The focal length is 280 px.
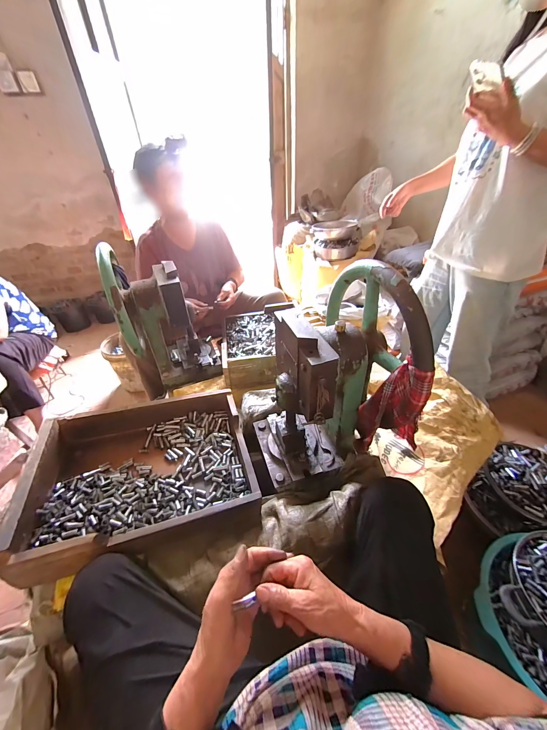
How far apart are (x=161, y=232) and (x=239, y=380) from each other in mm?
779

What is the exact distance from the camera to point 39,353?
55.60 inches

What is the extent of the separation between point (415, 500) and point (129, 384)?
149.6cm

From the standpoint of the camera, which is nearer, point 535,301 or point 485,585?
point 485,585

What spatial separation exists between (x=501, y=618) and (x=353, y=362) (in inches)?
27.49

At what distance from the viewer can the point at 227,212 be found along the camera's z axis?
2.302m

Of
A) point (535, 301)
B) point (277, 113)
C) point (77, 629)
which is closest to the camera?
point (77, 629)

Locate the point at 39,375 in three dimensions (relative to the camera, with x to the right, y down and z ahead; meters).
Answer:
(-1.233, 0.057, 1.481)

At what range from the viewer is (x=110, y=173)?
66.47 inches

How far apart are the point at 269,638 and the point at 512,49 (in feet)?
4.872

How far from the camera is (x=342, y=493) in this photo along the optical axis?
2.132ft

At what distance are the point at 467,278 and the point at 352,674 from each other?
956 mm

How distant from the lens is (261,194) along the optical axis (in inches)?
86.37

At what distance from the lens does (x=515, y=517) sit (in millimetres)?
906

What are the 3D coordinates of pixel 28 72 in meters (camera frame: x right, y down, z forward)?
(-1.472, -1.756, 1.691)

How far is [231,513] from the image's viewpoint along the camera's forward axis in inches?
27.23

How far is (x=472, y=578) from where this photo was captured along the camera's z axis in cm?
81.0

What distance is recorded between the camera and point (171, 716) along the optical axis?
0.280 meters

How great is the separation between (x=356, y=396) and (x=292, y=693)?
0.462m

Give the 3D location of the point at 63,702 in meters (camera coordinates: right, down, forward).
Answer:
(-0.396, 0.636, 0.530)

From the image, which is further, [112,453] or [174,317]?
[174,317]

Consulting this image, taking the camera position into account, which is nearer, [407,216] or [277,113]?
[407,216]

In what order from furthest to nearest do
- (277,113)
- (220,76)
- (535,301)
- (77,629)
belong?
(277,113) > (220,76) > (535,301) > (77,629)
